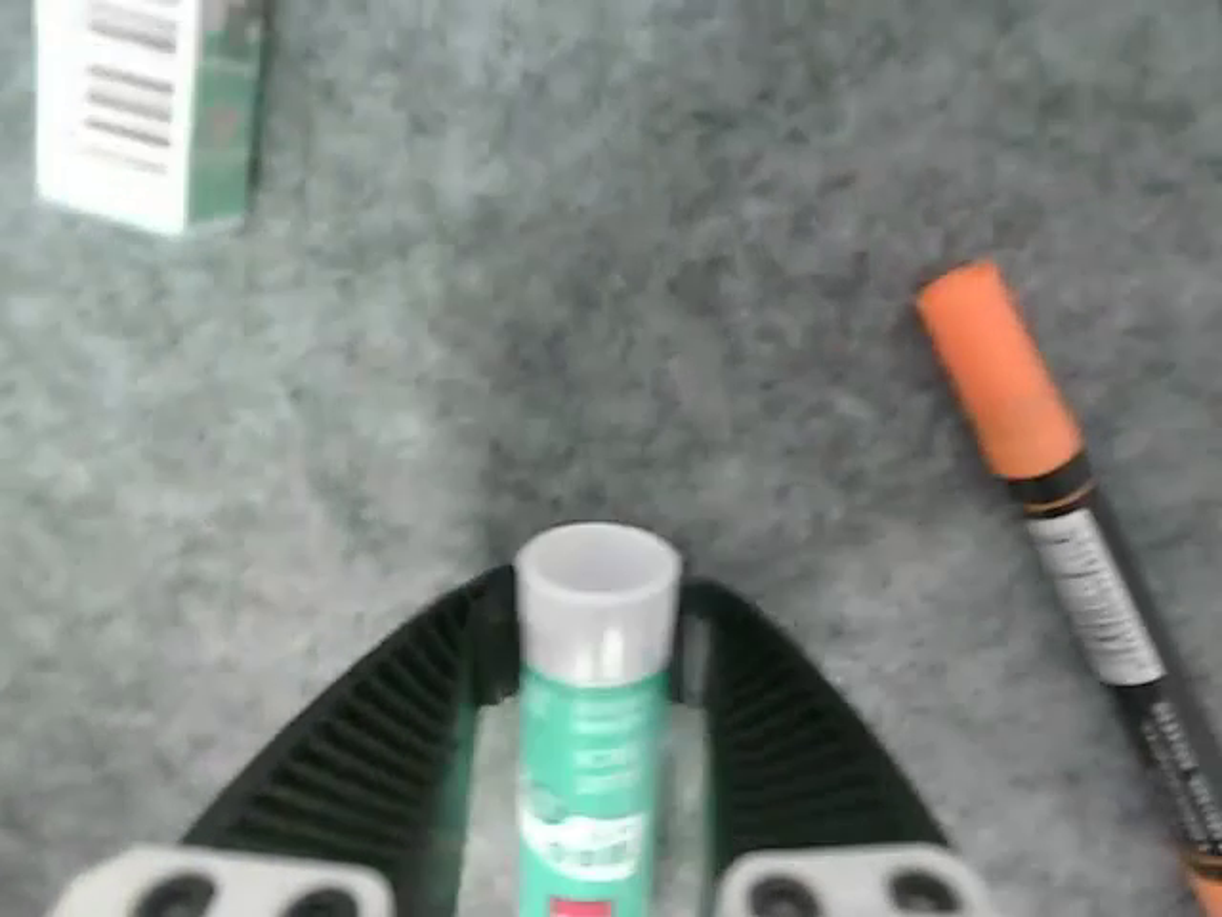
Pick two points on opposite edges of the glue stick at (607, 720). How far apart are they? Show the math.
Real span ≈ 1.9 cm
Edge pixels: (522, 720), (665, 720)
Span in pixels = 665 - 522 = 143 px
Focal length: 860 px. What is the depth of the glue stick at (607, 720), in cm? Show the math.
Depth = focal length · real span / span in pixels = 860 · 1.9 / 143 = 11.4 cm
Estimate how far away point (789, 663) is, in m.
0.10
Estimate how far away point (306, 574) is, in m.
0.13
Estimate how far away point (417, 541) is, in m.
0.12
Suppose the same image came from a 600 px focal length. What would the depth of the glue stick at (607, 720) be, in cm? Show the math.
Depth = focal length · real span / span in pixels = 600 · 1.9 / 143 = 8.0 cm
